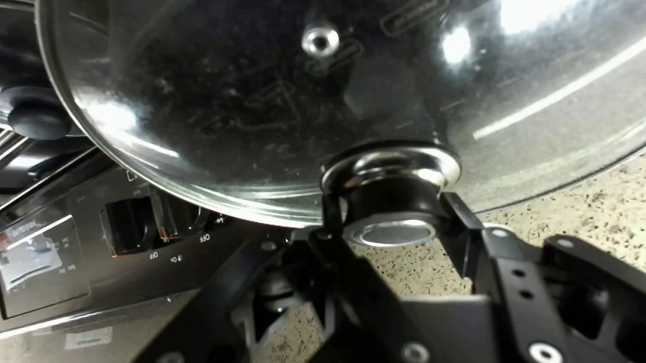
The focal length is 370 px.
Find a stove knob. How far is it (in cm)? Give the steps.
Pixel: (128, 227)
Edge pixels: (123, 199), (135, 254)
Size in the image = sqrt((135 - 123)**2 + (254 - 199)**2) = 56 px
True size ~ 5.1 cm
Distance = focal length * true size / size in the image = 370 * 5.1 / 56 = 33.7 cm
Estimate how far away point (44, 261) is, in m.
0.472
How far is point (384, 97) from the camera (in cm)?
13.4
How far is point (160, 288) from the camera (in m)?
0.368
